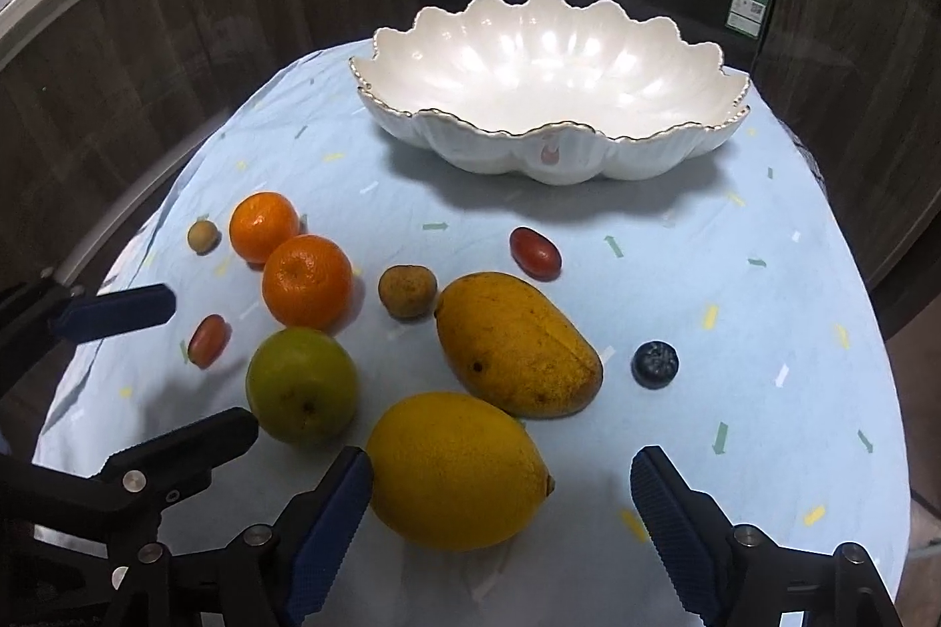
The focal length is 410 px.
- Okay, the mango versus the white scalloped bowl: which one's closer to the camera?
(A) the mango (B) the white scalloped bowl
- A
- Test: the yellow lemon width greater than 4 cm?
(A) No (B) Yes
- B
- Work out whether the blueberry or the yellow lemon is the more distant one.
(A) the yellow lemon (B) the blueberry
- B
